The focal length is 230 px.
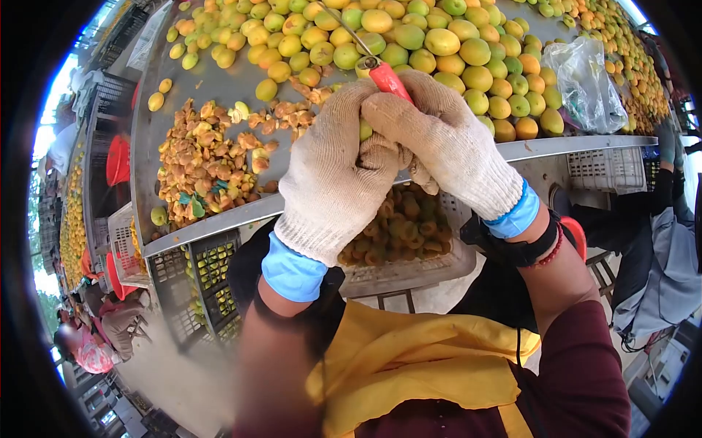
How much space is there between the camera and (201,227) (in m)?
0.290

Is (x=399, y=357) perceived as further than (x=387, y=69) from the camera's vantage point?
Yes

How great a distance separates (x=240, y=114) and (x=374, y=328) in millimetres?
446

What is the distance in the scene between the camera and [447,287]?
751 mm

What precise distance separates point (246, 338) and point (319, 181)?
0.675 ft

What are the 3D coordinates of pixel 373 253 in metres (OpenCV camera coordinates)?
(0.006, 0.080, 0.610)

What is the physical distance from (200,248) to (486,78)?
844 mm

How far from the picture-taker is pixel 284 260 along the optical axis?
0.173 meters

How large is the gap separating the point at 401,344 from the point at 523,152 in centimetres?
33.4

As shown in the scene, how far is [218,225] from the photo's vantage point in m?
0.286

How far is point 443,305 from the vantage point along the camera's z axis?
0.766 m

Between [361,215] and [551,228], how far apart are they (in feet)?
0.585

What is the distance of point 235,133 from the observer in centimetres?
32.8

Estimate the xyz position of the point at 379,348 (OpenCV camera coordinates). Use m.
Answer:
(0.013, 0.192, 0.310)

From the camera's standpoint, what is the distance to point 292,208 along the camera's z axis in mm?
164

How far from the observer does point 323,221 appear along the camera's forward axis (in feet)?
0.514

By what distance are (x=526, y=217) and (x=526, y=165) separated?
0.761 m

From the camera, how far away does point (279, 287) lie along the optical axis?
18.2 centimetres

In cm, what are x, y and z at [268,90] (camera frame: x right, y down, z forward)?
(-16.5, -21.6, 28.8)
